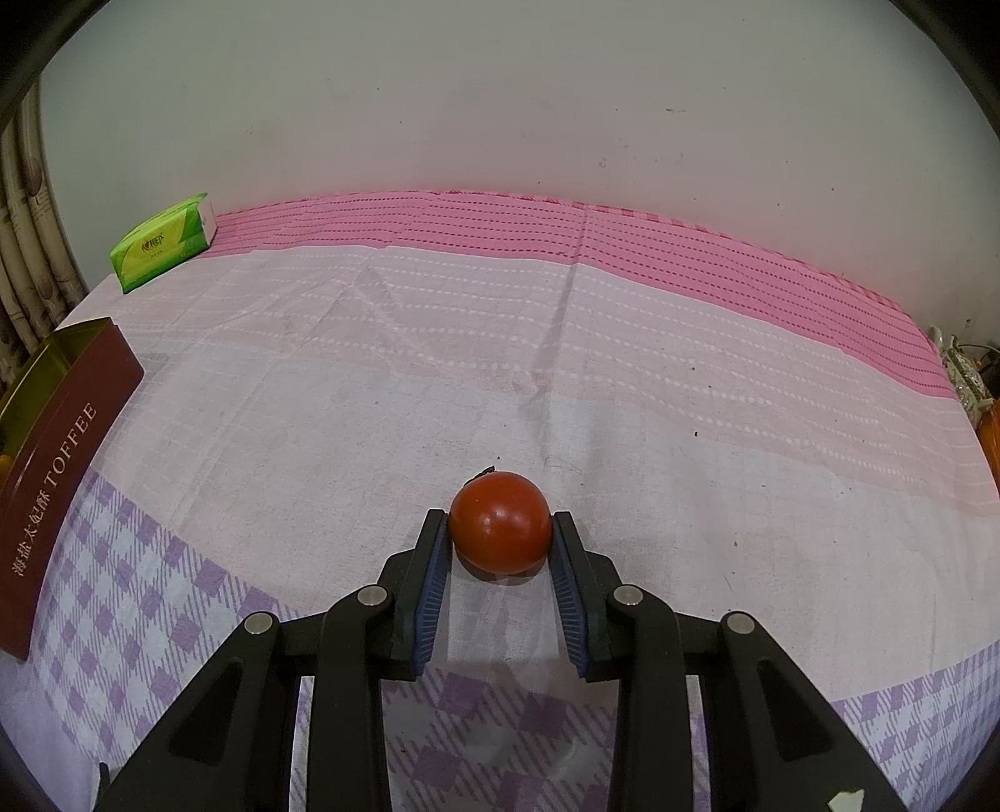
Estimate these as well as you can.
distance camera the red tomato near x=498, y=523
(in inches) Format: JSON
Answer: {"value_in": 4.0}
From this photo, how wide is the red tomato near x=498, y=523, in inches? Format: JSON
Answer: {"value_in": 1.1}
